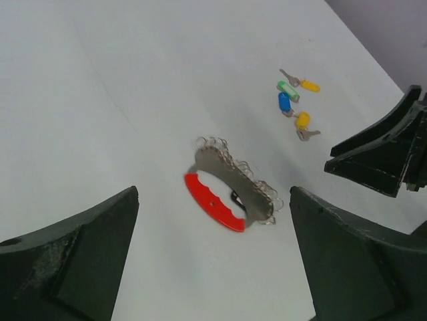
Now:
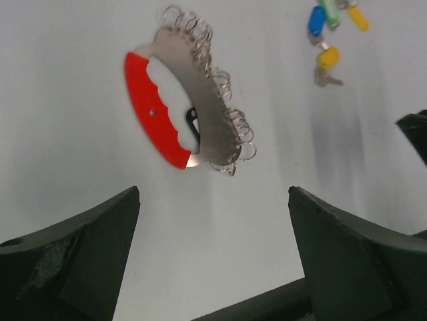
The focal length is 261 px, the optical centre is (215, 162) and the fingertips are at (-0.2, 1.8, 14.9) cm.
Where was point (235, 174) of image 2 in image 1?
[276, 222]
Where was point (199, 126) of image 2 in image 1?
[241, 200]
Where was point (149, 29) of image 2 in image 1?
[191, 156]
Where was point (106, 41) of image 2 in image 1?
[171, 173]
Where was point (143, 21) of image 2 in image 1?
[186, 153]
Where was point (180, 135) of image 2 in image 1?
[233, 211]
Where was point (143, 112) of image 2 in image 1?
[206, 205]
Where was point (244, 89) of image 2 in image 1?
[258, 166]
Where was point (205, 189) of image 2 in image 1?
[262, 239]
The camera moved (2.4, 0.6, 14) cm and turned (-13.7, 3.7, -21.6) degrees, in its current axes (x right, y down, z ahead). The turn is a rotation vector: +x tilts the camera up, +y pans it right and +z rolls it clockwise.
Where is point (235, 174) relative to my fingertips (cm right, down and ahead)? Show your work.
Same point in image 1: (276, 222)
Lens distortion: small
Without the rotation = (276, 222) rotated by (13.7, -3.7, 21.6) degrees = (243, 174)
Disparity in x = 243 − 235 = 8 px, too small to triangulate
Estimated depth ≈ 27.7 cm
Right of the camera = (x − centre x) × depth ÷ focal length = (235 − 215) × 27.7 ÷ 261 = 2.1 cm
Down from the camera = (y − centre y) × depth ÷ focal length = (174 − 162) × 27.7 ÷ 261 = 1.3 cm
Offset = (right, down, depth) − fingertips = (2.1, 1.3, 27.7) − (-0.2, 1.8, 14.9) = (2.3, -0.5, 12.8) cm
Between the fingers? no
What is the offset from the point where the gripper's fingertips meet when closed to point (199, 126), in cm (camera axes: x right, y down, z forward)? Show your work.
Same point in image 1: (241, 200)
Lens distortion: small
Without the rotation = (241, 200) rotated by (13.7, -3.7, 21.6) degrees = (220, 142)
Disparity in x = 220 − 199 = 21 px
Pixels from centre = 220 − 215 = 5 px
Depth = (focal length × move right − pixels from centre × move ahead) ÷ disparity = (261 × 2.4 − 5 × 14) ÷ 21 = (626.4 − 70) ÷ 21 = 556.4 ÷ 21 = 26.5 cm
Right of the camera = (x − centre x) × depth ÷ focal length = (199 − 215) × 26.5 ÷ 261 = -1.6 cm
Down from the camera = (y − centre y) × depth ÷ focal length = (126 − 162) × 26.5 ÷ 261 = -3.7 cm
Offset = (right, down, depth) − fingertips = (-1.6, -3.7, 26.5) − (-0.2, 1.8, 14.9) = (-1.4, -5.5, 11.6) cm
Between the fingers? no
